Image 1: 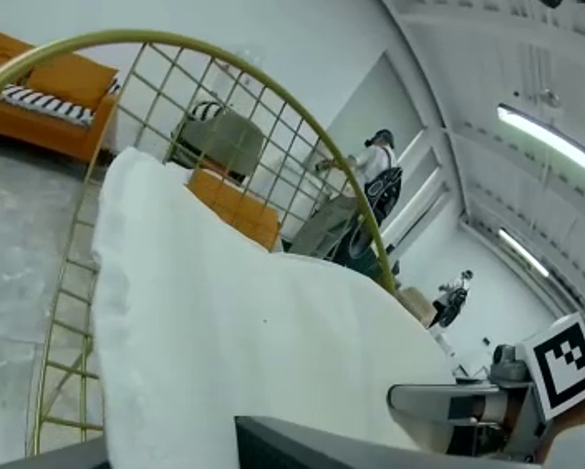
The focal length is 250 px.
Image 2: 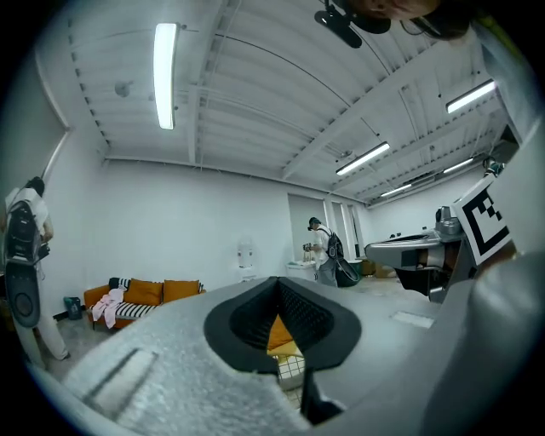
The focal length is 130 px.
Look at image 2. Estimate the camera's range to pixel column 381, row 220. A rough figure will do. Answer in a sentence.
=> Its depth is about 4.82 m.
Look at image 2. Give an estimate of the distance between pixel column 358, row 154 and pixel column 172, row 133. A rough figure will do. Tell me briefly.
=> Looks like 3.65 m.
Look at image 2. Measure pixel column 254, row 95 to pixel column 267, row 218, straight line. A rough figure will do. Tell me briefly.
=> Around 2.16 m, point to point.
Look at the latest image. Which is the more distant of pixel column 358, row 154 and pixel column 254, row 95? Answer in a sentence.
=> It would be pixel column 358, row 154.
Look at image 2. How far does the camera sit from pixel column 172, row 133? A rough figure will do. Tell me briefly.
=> 1.55 m.
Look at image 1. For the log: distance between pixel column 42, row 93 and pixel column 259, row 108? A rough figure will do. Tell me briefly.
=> Looks like 1.71 m.
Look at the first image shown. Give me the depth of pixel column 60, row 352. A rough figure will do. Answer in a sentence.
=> It's about 0.43 m away.
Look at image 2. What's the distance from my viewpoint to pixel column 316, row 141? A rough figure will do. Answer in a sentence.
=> Its depth is about 2.02 m.
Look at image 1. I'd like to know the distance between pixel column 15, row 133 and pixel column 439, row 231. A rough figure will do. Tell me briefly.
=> roughly 6.68 m
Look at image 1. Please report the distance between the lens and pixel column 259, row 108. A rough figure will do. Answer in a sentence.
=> Pixel column 259, row 108 sits about 2.26 m away.
